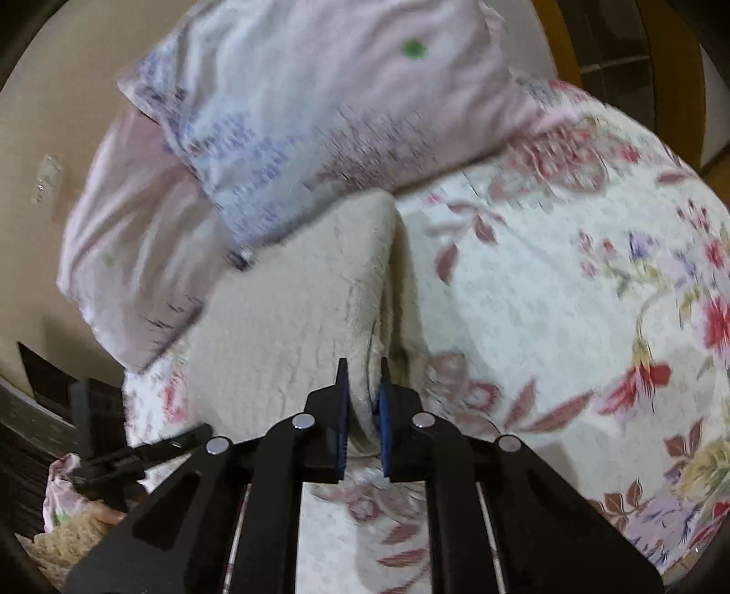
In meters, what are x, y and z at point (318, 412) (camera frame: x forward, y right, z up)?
(0.088, -0.015, -0.038)

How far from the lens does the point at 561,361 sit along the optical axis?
0.13 m

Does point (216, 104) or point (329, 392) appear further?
point (216, 104)

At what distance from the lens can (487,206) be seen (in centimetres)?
21.4

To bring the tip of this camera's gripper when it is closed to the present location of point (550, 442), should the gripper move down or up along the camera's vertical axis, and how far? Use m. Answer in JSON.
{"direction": "down", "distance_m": 0.040}

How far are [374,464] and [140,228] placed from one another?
16.14 inches

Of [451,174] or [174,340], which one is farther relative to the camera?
[174,340]

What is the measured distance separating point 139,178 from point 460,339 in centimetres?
42.4

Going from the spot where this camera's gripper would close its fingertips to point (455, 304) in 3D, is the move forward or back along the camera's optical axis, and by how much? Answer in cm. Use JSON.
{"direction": "forward", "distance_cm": 5.8}

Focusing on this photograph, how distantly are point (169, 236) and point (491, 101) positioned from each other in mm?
428

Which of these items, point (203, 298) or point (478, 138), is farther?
point (203, 298)

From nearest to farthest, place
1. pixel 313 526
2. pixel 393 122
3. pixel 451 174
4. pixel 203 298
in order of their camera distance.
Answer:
1. pixel 313 526
2. pixel 393 122
3. pixel 451 174
4. pixel 203 298

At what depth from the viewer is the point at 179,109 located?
24.2 cm

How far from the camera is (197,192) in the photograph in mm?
317

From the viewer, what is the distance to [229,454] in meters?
0.06

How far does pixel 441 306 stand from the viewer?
19.2cm

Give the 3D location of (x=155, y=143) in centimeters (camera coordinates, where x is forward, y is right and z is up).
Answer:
(26.1, -28.0, 20.9)

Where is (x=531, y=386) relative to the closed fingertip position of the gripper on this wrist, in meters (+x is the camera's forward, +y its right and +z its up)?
(0.001, 0.093, -0.013)

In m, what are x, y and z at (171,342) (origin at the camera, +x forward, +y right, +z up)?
(0.426, -0.349, -0.083)

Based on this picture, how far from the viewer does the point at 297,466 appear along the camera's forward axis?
64 mm

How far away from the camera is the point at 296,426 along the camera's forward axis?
7.7cm

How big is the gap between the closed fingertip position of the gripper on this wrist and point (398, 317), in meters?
0.08

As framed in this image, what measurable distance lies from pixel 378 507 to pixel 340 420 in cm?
10.6

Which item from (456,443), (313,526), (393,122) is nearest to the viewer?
(456,443)

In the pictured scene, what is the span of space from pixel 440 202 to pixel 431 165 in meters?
0.04

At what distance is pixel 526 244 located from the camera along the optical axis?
0.18 meters

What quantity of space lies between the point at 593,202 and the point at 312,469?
24.9cm
